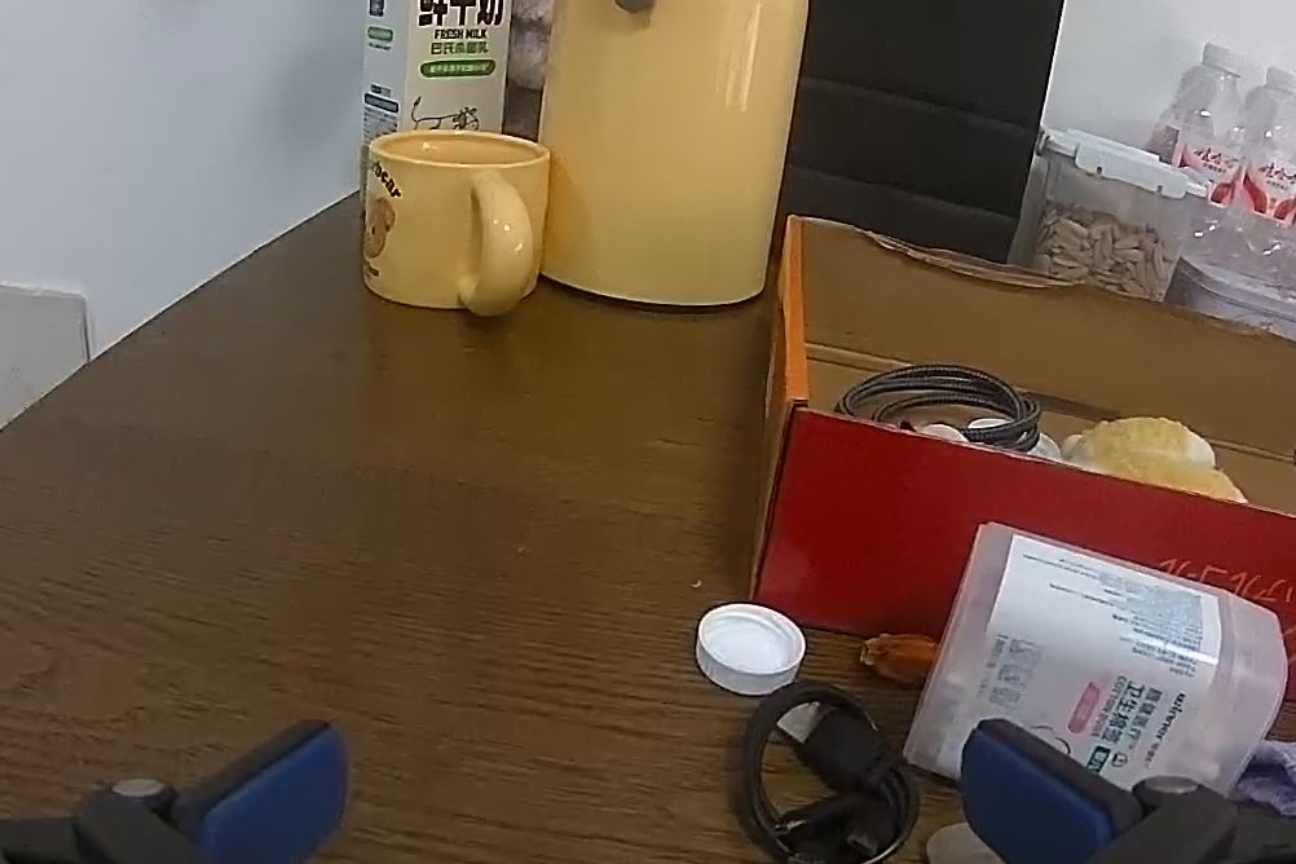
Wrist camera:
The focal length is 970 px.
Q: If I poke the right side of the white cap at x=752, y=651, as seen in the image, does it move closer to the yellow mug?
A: yes
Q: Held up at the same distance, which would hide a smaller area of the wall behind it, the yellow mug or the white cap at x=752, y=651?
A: the white cap
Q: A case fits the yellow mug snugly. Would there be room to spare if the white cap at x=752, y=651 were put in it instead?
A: yes
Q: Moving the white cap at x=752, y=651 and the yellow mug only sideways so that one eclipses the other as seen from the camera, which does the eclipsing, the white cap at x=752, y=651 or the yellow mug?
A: the white cap
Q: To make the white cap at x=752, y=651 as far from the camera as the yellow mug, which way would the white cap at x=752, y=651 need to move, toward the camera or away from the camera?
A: away from the camera
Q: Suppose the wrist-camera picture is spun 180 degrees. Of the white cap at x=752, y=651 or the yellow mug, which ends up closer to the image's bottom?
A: the yellow mug
